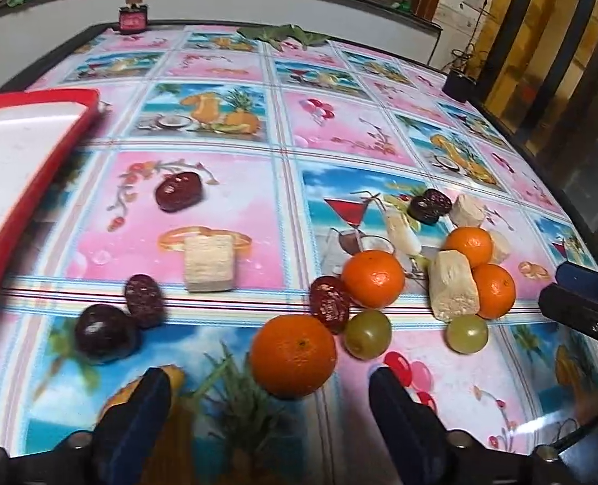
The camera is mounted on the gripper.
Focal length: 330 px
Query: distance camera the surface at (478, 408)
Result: 15.3 centimetres
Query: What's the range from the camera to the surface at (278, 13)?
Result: 114.5 centimetres
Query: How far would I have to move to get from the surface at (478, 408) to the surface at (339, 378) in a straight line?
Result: 8.9 centimetres
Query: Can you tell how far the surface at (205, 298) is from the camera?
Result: 16.3 centimetres
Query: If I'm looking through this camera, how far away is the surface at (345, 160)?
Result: 28.8 centimetres
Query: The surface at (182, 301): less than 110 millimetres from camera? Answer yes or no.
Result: no
